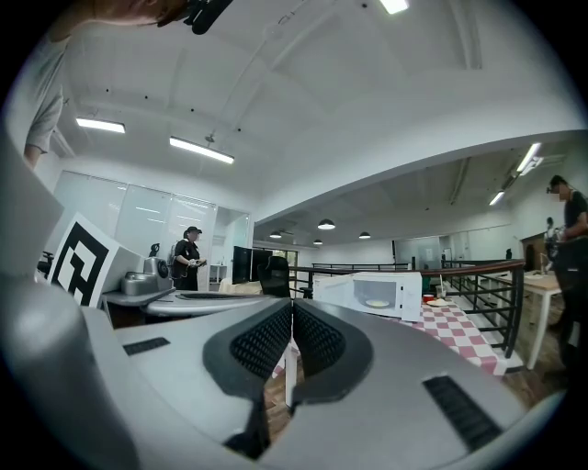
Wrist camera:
What's the range from the camera to the point at (196, 202)? No need to be exact. Use a full sentence.
=> In camera coordinates, the point at (196, 202) has a depth of 10ft.
How far is the point at (277, 241) from where the picture was taken? No need to be exact. Use a full sentence.
=> The distance between the lens and the point at (277, 241) is 22ft.
I'd like the distance from the camera to the point at (210, 132). No need to be exact. Use a full sentence.
=> The point at (210, 132) lies at roughly 8ft from the camera.
Estimate how far from the lens the point at (277, 246) is. No need to be exact. Use a full sentence.
=> The point at (277, 246) lies at roughly 22ft from the camera.
Tell which is farther away: the point at (312, 136) or the point at (365, 124). Use a full sentence.
=> Comparing how far the point at (312, 136) and the point at (365, 124) are from the camera, the farther is the point at (312, 136).
What distance is the point at (315, 284) from the camera at? No need to be exact. Use a full sentence.
=> The point at (315, 284) is at a depth of 2ft.
